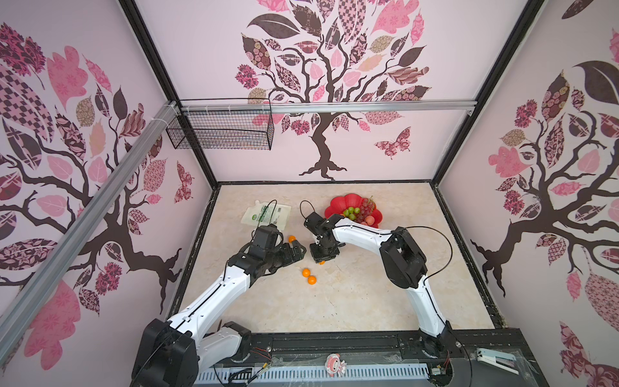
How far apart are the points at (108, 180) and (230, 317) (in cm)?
56.4
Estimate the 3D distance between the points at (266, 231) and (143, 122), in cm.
56.1
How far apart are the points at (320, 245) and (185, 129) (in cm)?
74.4
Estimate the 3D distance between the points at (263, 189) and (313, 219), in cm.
51.0
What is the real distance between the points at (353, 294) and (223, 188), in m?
0.83
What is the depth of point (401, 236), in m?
0.57
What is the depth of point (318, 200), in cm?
115.5
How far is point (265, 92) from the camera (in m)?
0.91
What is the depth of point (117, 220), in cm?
66.8
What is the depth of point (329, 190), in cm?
121.1
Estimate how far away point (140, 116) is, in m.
0.75
